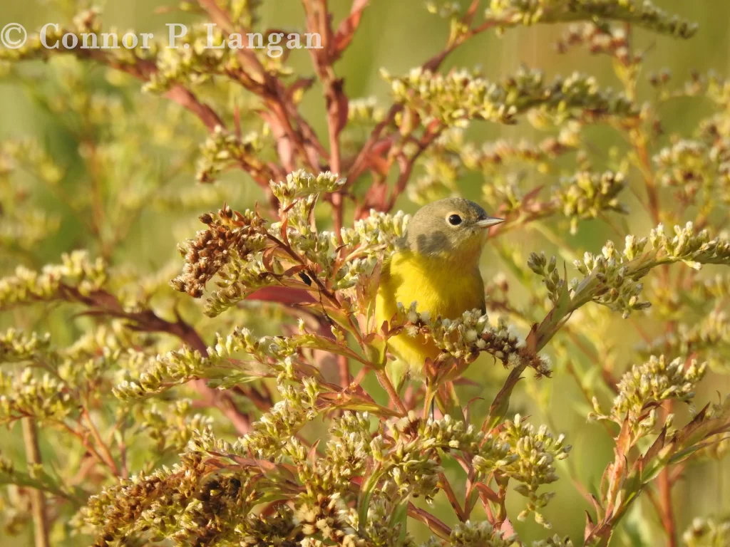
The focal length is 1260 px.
The bird at pixel (x=433, y=275) to point (x=269, y=423), how far?
Answer: About 124 millimeters
Range to the bird at pixel (x=433, y=275)?
Answer: About 429 millimeters
Determine the distance from point (x=269, y=54) to point (x=468, y=283).
Answer: About 105 millimeters
Please tell me the depth of point (x=269, y=54) as seen from the camera.
Answer: About 426 millimeters
Tell me how far into the scene point (x=450, y=238) sits, measured from the camera.
Answer: About 455 millimeters
